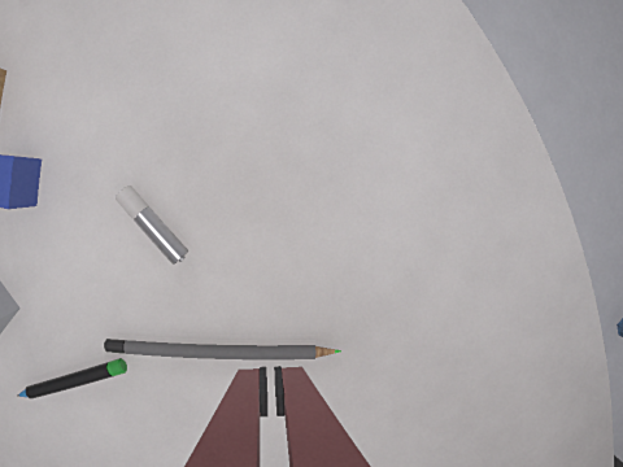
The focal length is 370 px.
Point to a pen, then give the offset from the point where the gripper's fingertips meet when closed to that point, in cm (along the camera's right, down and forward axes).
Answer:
(217,350), offset (-3.4, 1.4, 6.7)

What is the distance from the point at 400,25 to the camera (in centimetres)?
17.3

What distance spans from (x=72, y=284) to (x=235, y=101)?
0.131 metres

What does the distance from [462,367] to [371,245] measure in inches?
3.77

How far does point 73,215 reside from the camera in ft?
0.551

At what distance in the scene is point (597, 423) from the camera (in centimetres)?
22.5

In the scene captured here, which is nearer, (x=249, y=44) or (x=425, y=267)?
(x=249, y=44)

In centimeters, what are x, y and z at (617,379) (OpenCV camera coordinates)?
(123.2, 56.8, 106.1)

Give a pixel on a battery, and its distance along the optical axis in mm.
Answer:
(151, 225), 163 mm

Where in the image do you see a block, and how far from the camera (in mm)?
(8, 180), 137 mm

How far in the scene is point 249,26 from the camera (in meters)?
0.166

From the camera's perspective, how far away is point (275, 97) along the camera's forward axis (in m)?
0.172

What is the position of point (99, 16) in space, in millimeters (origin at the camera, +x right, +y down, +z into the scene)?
(-113, -120, 156)

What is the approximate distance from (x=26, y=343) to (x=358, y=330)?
0.650 feet

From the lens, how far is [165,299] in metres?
0.178

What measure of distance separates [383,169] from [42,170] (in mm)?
182

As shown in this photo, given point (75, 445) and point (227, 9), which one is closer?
point (227, 9)

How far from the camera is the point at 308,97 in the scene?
173 millimetres

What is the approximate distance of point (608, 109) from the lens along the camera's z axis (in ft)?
3.016
